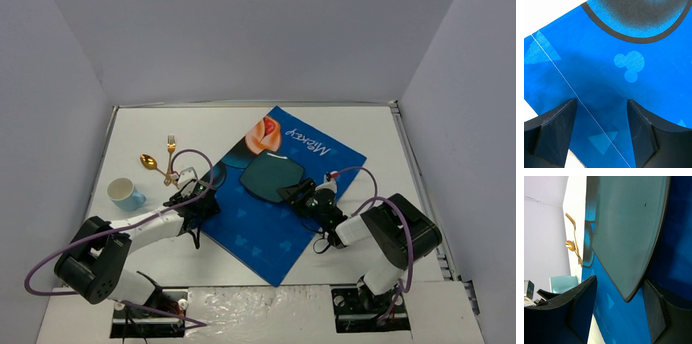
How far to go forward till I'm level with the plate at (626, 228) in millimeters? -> 62 mm
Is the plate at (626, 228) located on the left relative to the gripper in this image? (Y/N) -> N
